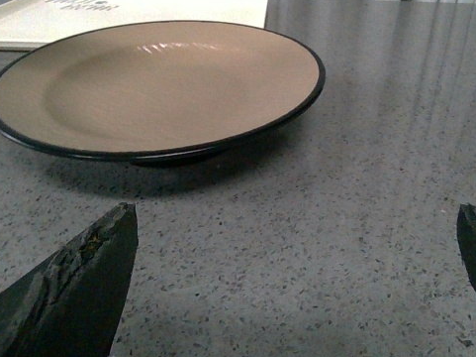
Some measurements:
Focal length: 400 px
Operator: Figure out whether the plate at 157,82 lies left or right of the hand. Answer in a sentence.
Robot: In the photo, the plate at 157,82 is found to the left of the gripper.
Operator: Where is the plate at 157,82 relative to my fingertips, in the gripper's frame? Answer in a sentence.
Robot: Using the gripper's own axes, the move from the fingertips to the plate at 157,82 is 9.0cm to the left, 6.1cm down and 22.1cm forward.
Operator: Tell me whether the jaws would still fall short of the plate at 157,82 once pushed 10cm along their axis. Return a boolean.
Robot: True
